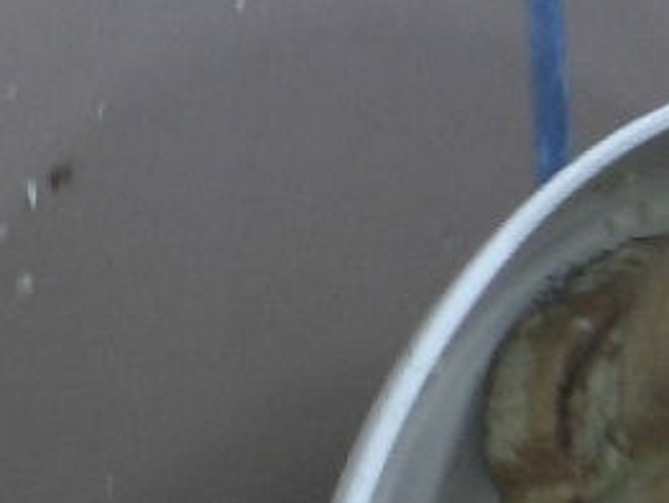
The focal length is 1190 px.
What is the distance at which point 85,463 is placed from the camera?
20.9 cm

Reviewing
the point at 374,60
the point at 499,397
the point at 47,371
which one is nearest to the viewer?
the point at 499,397

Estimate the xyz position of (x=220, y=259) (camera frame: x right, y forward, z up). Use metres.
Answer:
(-0.022, 0.225, -0.001)

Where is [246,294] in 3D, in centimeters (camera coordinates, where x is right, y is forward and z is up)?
(-1.7, 22.7, -0.8)

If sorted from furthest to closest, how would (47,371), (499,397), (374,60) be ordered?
(374,60)
(47,371)
(499,397)

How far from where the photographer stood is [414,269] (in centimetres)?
24.5

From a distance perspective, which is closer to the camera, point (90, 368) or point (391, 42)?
point (90, 368)

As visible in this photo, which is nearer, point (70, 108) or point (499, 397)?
point (499, 397)

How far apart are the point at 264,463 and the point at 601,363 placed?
3.19 inches

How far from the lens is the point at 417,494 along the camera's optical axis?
7.23 inches

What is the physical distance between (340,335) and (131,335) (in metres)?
0.043

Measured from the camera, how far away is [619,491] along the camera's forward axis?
0.157m

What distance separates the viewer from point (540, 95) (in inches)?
10.41

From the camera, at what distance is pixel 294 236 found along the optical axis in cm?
23.3

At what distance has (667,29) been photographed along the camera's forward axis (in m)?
0.283

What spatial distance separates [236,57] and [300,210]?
0.033m

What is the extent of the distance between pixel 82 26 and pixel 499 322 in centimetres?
9.2

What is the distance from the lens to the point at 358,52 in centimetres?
24.3

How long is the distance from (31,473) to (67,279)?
0.034 m

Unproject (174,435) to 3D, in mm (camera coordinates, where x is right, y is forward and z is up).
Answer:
(-29, 218, -33)

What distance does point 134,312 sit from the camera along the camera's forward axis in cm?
21.6

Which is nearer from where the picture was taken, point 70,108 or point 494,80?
point 70,108

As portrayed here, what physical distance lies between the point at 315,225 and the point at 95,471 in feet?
0.208
